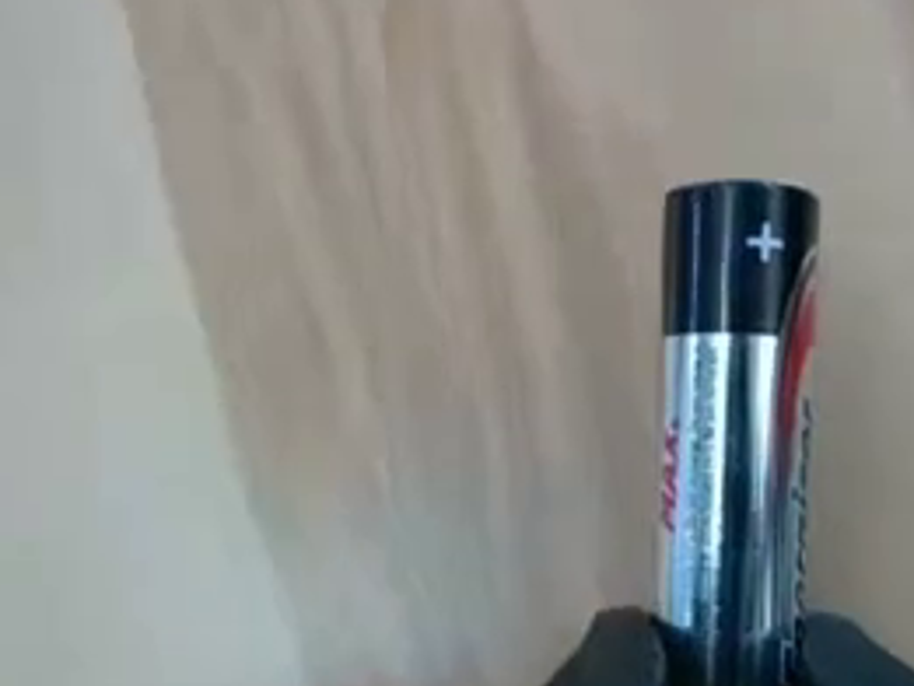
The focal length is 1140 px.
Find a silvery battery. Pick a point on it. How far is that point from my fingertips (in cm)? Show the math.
Where the fingertips would meet: at (724, 682), depth ~ 11.0 cm
Silvery battery: at (740, 442), depth ~ 9.9 cm
Forward = object depth - fingertip depth = 9.9 - 11.0 = -1.1 cm
Right of the fingertips ~ 0.0 cm
Down from the fingertips ~ -2.3 cm
Straight-line distance = sqrt(forward**2 + right**2 + down**2) = sqrt((-1.1)**2 + 0.0**2 + (-2.3)**2) = 2.5 cm
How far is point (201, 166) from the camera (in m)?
0.137
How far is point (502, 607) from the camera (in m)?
0.129
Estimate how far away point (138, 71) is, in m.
0.139
